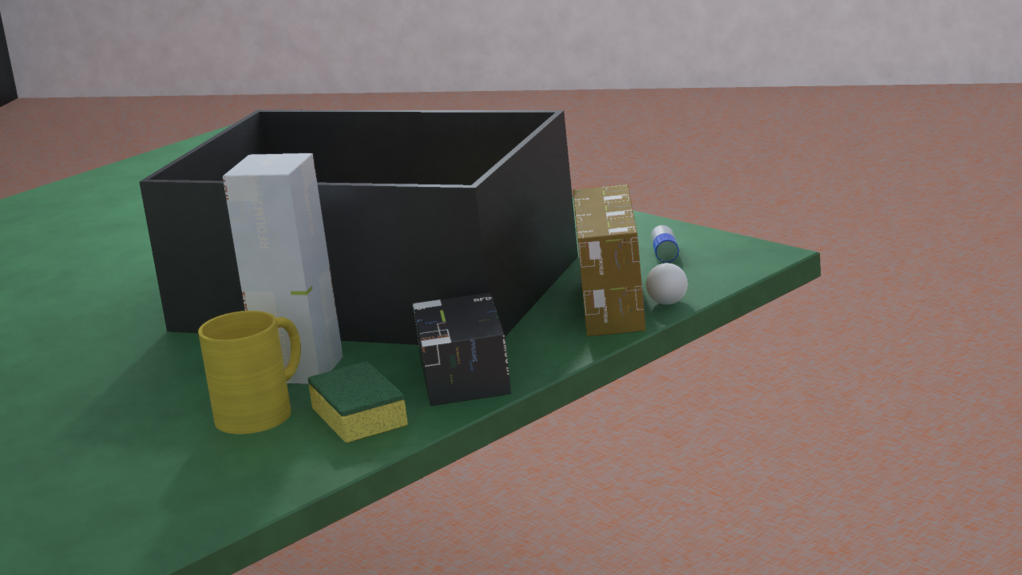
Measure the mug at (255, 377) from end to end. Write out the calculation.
Real size ~ 11.7 cm
Edges: (244, 311), (265, 429)
Apparent size = sqrt((265 - 244)**2 + (429 - 311)**2) = 120 px
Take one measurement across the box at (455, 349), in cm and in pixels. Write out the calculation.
Real size ~ 7.9 cm
Edges: (420, 355), (505, 342)
Apparent size = sqrt((505 - 420)**2 + (355 - 342)**2) = 86 px
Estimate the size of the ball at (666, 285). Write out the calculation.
Real size ~ 4.2 cm
Edges: (666, 263), (666, 304)
Apparent size = 304 - 263 = 41 px
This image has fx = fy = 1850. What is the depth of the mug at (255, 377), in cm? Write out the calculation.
Distance from the camera = focal length * real size / apparent size = 1850 * 11.7 / 120 = 180.4 cm
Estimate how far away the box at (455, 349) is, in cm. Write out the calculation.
Distance from the camera = focal length * real size / apparent size = 1850 * 7.9 / 86 = 169.9 cm
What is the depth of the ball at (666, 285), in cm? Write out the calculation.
Distance from the camera = focal length * real size / apparent size = 1850 * 4.2 / 41 = 189.5 cm
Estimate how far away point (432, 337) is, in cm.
172.8
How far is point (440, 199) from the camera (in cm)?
180.5
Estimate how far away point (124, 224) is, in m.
2.354
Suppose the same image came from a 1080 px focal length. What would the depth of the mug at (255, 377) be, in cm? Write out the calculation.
Distance from the camera = focal length * real size / apparent size = 1080 * 11.7 / 120 = 105.3 cm
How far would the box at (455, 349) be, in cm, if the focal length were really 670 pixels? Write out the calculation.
Distance from the camera = focal length * real size / apparent size = 670 * 7.9 / 86 = 61.5 cm
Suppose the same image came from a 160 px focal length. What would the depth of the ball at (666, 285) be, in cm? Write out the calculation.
Distance from the camera = focal length * real size / apparent size = 160 * 4.2 / 41 = 16.4 cm
